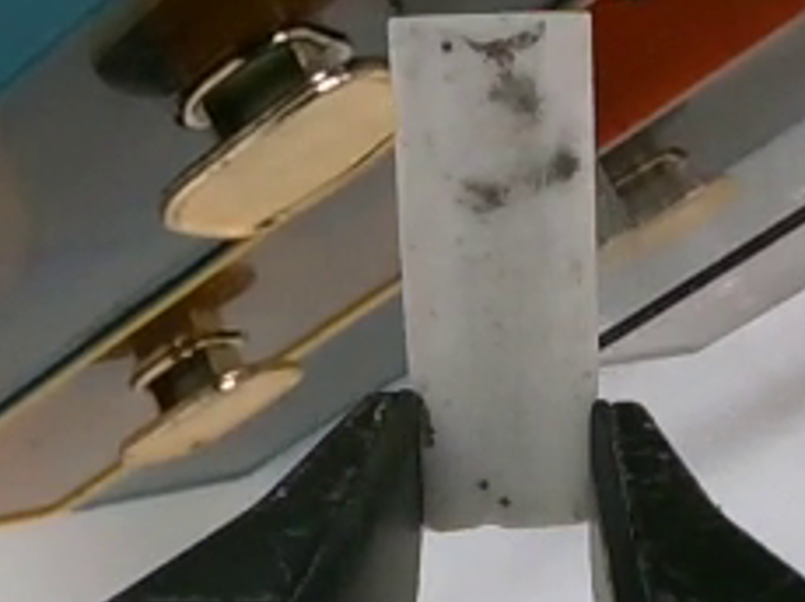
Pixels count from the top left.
### how wide would u say the white bar at column 491, row 85 is
Answer in meters. No need to be exact. Format: JSON
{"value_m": 0.02}

### The white bar at column 491, row 85 — how long is it (meters)? No need to be exact. Format: JSON
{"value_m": 0.05}

### How far away does the white bar at column 491, row 85 sit from the point where this was shot (meters)? No need to be exact. Format: JSON
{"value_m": 0.13}

